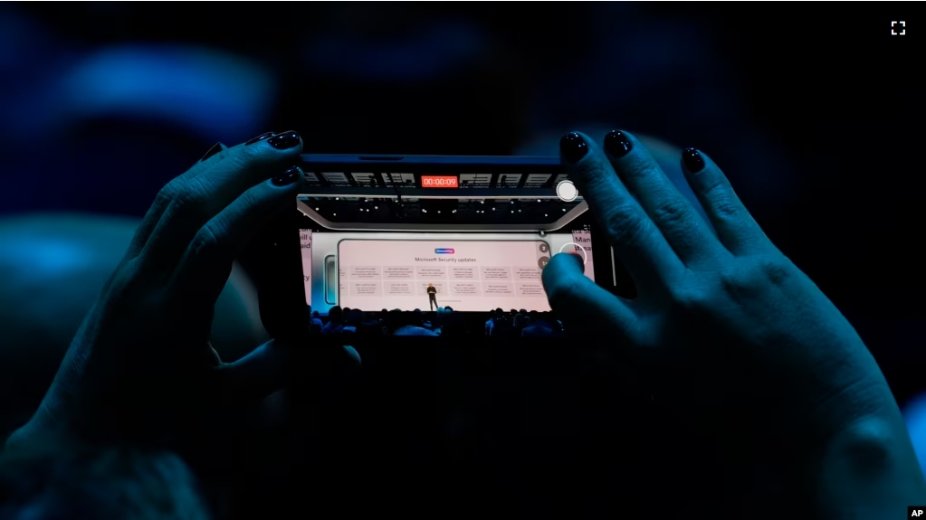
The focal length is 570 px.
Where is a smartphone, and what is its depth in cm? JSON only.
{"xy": [427, 238], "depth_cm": 25.6}
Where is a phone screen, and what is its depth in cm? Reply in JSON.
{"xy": [433, 269], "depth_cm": 25.7}
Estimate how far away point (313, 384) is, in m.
0.28
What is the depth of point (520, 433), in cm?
28.3
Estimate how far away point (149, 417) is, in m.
0.23
